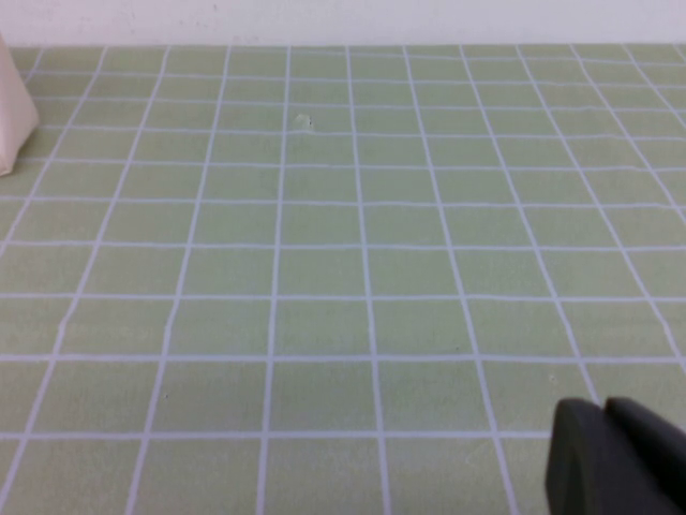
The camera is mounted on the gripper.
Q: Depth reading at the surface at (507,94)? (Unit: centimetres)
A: The surface at (507,94) sits about 55.6 centimetres away.
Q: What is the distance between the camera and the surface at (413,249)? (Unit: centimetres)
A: Close to 40.1 centimetres.
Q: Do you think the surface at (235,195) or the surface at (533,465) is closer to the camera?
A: the surface at (533,465)
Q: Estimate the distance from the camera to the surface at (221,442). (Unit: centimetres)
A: About 29.4 centimetres from the camera.
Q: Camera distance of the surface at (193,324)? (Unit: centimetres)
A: Its depth is about 34.4 centimetres.
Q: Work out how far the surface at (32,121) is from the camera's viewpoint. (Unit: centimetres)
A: It's about 45.3 centimetres away.
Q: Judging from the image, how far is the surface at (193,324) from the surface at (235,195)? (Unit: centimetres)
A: Estimated: 11.6 centimetres.
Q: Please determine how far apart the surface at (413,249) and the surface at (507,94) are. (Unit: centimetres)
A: Roughly 22.9 centimetres in a straight line.
